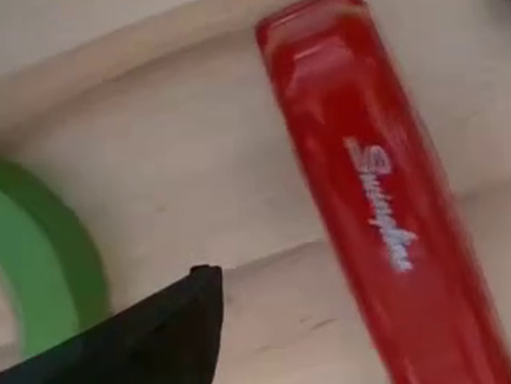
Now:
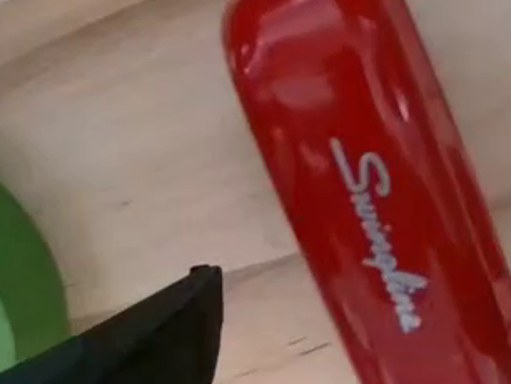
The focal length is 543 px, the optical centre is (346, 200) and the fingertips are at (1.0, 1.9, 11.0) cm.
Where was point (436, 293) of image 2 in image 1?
[425, 248]
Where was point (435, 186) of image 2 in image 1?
[417, 170]
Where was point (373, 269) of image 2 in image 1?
[376, 226]
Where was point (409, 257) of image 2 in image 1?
[404, 220]
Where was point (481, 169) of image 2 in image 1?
[449, 171]
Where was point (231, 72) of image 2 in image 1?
[273, 96]
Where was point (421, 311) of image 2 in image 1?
[412, 258]
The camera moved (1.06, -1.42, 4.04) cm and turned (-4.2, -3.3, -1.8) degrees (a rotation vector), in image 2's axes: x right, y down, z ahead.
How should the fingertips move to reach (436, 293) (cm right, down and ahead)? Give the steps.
Same point in image 1: (425, 248)
Lens distortion: small
Without the rotation = (425, 248) rotated by (4.2, 3.3, 1.8) degrees = (456, 211)
Shift in y = 211 - 293 = -82 px
Pixels from centre = 211 - 200 = 11 px
Depth = (focal length * move down - pixels from centre * move ahead) / shift = (543 * (-1.42) - 11 * 4.04) / (-82) = (-771.06 - 44.44) / (-82) = -815.5 / (-82) = 9.9 cm
Right of the camera = (x - centre x) * depth / focal length = (436 - 346) * 9.9 / 543 = 1.6 cm
Down from the camera = (y - centre y) * depth / focal length = (293 - 200) * 9.9 / 543 = 1.7 cm
Offset = (right, down, depth) - fingertips = (1.6, 1.7, 9.9) - (1.0, 1.9, 11.0) = (0.6, -0.2, -1.1) cm
Between the fingers? yes
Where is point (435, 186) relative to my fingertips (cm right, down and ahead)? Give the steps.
Same point in image 1: (417, 170)
Lens distortion: small
Without the rotation = (417, 170) rotated by (4.2, 3.3, 1.8) degrees = (451, 132)
Shift in y = 132 - 186 = -54 px
Pixels from centre = 132 - 200 = -68 px
Depth = (focal length * move down - pixels from centre * move ahead) / shift = (543 * (-1.42) - (-68) * 4.04) / (-54) = (-771.06 - (-274.72)) / (-54) = -496.34 / (-54) = 9.2 cm
Right of the camera = (x - centre x) * depth / focal length = (435 - 346) * 9.2 / 543 = 1.5 cm
Down from the camera = (y - centre y) * depth / focal length = (186 - 200) * 9.2 / 543 = -0.2 cm
Offset = (right, down, depth) - fingertips = (1.5, -0.2, 9.2) - (1.0, 1.9, 11.0) = (0.5, -2.1, -1.8) cm
Between the fingers? no
